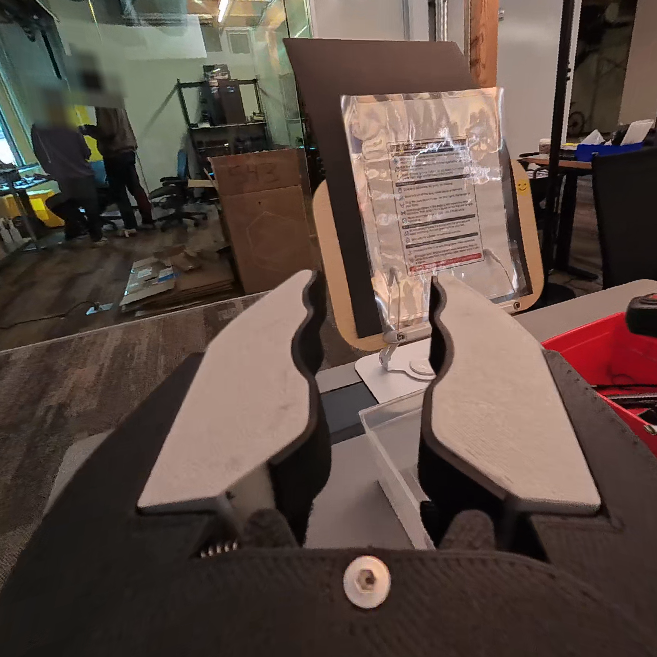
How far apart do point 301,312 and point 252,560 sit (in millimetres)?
62

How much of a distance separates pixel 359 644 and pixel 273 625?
0.033 ft

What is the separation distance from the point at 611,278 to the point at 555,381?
1.19 metres

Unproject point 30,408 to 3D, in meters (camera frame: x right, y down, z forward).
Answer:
(-1.370, 0.358, 2.113)

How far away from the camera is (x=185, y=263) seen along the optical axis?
327.6 cm

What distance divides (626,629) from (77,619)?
0.07 m

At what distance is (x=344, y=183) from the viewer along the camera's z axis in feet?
1.66

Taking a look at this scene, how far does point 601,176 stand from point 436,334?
1.18 metres

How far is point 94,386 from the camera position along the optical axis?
2.21 m

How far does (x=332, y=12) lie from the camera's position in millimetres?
3443

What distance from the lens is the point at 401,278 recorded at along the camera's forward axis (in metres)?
0.53

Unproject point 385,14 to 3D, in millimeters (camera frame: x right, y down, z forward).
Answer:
(555, -2983, 3559)

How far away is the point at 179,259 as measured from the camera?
3356mm

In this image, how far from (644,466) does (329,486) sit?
0.48 metres

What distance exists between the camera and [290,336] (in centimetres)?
10.0

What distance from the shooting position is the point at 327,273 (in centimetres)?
51.4

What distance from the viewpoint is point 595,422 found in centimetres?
7.1

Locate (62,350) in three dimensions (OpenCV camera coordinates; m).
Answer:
(-1.548, 0.108, 2.625)
